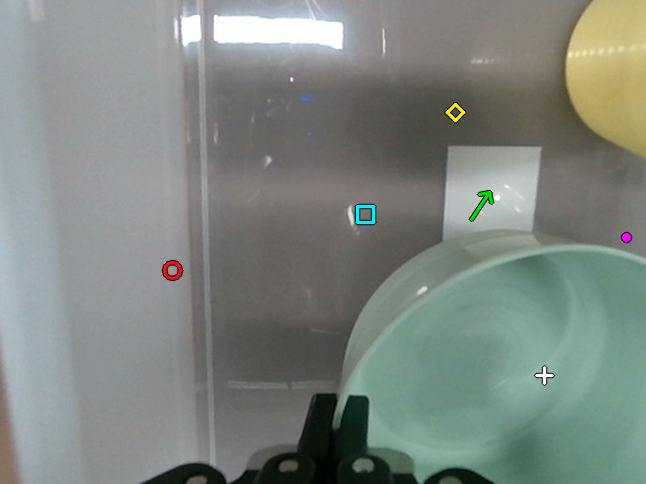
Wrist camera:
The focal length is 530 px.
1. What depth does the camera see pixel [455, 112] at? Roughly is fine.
186 millimeters
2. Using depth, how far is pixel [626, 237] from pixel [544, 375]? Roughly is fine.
64 millimeters
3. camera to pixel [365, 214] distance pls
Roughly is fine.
196 millimeters
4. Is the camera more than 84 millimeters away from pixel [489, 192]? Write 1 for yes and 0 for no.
1
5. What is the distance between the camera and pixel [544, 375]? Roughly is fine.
201 millimeters
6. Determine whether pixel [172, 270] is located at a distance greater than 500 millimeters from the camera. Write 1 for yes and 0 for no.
0
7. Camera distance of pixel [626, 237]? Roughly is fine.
199 millimeters
